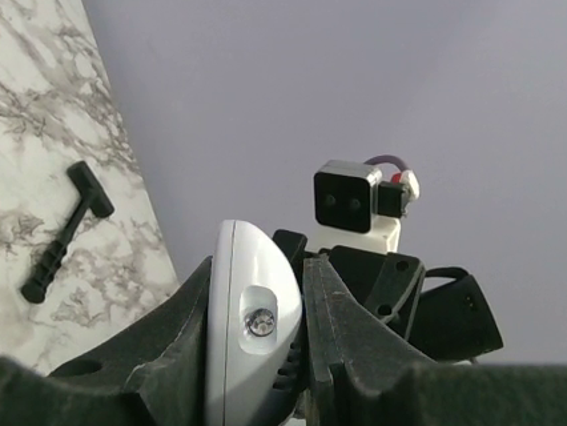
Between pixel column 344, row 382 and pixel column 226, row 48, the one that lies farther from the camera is pixel column 226, row 48.
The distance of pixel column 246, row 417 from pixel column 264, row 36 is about 31.3 in.
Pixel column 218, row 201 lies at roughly 33.1 in from the camera.
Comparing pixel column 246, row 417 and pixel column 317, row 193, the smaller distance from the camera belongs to pixel column 246, row 417.
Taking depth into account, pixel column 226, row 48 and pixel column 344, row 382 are 32.5 in apart.
